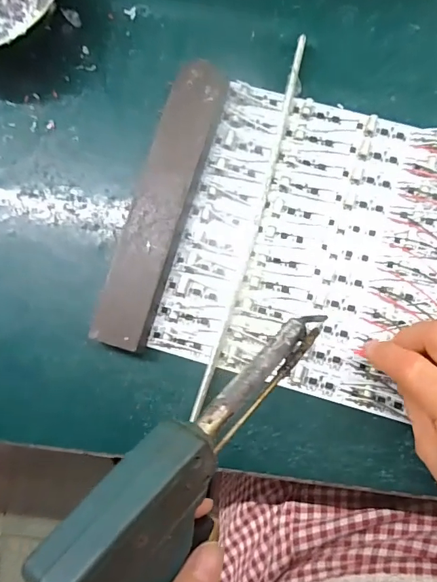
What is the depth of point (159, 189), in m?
0.299
